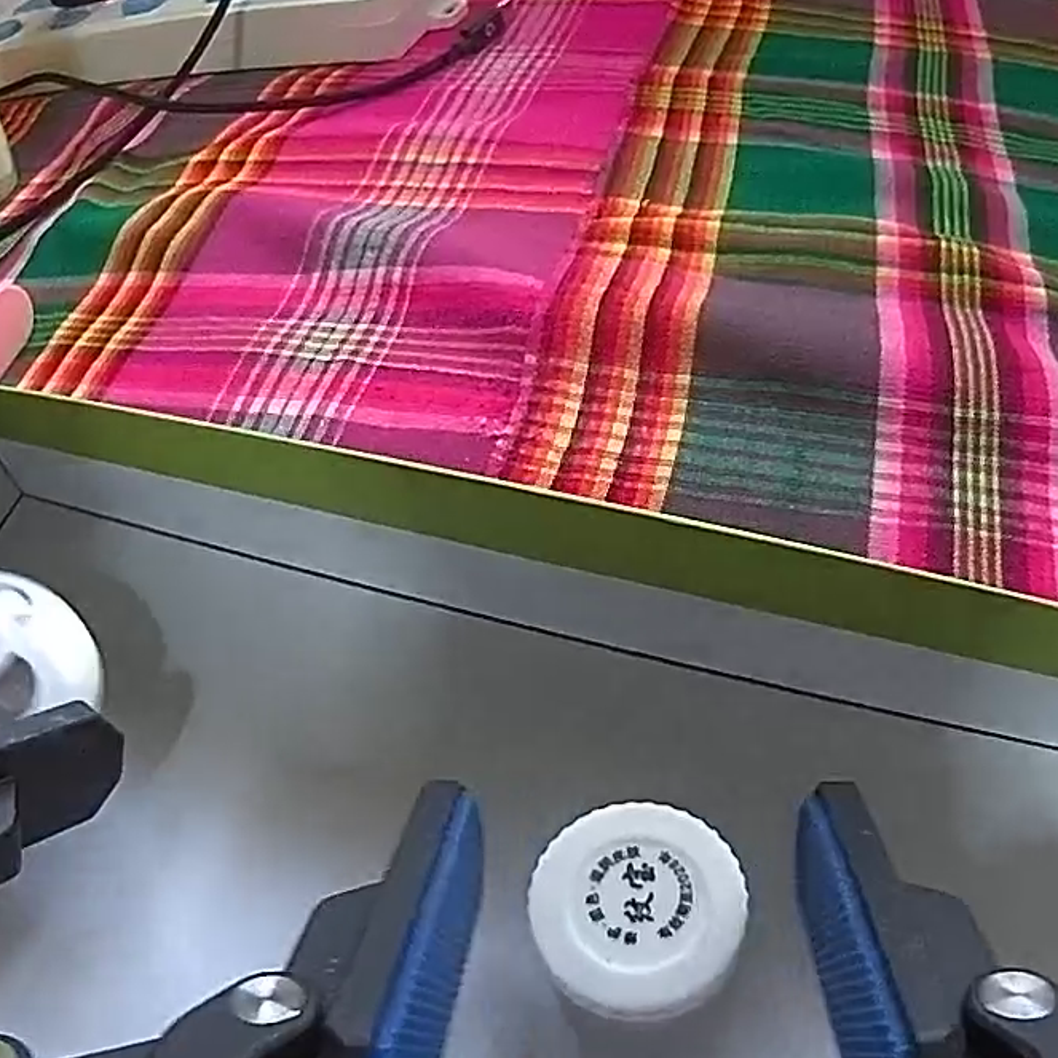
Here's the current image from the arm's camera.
> If this photo were rotated 90 degrees counterclockwise, would the white panda-faced egg toy end up above or below the printed ribbed cap located at (637, 907)?
A) above
B) below
B
> Should a rope on the white panda-faced egg toy be pulled rightwards to centre it in the frame?
A) no
B) yes
B
> In OpenGL-style texture coordinates with v = 0 at the bottom of the image, which has the smaller v, the printed ribbed cap located at (637, 907) or the white panda-faced egg toy?
A) the white panda-faced egg toy
B) the printed ribbed cap
B
> Sweeping your gaze down the frame from its upper edge, which would you notice first, the white panda-faced egg toy or the printed ribbed cap located at (637, 907)?
A) the printed ribbed cap
B) the white panda-faced egg toy
B
